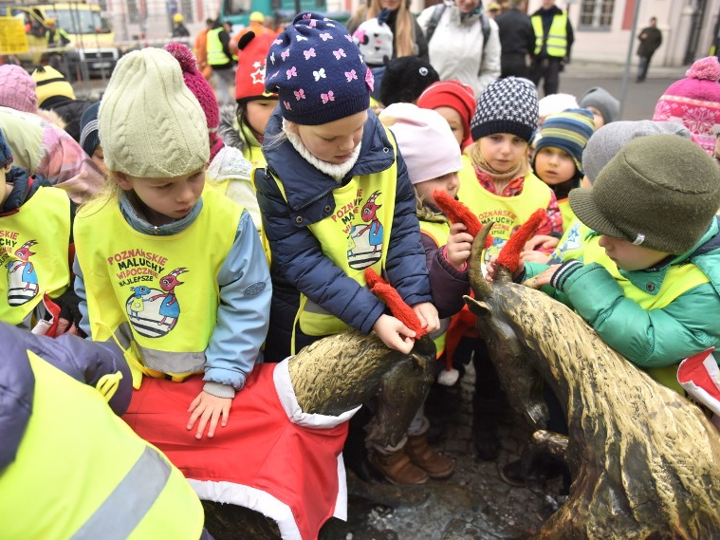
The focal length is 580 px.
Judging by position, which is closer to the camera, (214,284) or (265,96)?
(214,284)

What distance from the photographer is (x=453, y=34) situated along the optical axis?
192 inches

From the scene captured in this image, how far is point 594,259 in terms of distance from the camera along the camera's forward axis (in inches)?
73.2

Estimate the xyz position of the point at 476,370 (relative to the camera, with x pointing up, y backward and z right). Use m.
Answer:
(-0.48, -2.73, 0.55)

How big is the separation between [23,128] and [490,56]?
12.3 feet

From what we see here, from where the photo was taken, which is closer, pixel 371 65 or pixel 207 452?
pixel 207 452

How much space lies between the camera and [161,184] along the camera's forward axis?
5.24 ft

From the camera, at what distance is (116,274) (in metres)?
1.77

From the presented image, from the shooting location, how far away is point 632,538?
146 centimetres

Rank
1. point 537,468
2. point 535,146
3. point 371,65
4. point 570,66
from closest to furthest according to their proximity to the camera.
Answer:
point 537,468, point 535,146, point 371,65, point 570,66

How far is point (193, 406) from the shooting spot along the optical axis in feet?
5.71

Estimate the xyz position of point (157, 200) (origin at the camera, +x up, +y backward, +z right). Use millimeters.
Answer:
(195, -1631, -570)

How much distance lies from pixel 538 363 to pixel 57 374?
1.25 m

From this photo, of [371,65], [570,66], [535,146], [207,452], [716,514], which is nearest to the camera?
[716,514]

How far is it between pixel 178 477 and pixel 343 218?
887mm

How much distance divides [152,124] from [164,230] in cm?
33

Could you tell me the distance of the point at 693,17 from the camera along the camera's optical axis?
17255 mm

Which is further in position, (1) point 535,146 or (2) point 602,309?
(1) point 535,146

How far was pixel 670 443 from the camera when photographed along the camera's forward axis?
1.41 metres

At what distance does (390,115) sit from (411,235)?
0.67 meters

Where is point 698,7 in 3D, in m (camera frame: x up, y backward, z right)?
(7.87, -17.27, 10.15)

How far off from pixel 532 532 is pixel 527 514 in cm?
10

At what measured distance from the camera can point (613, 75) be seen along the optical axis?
53.3ft
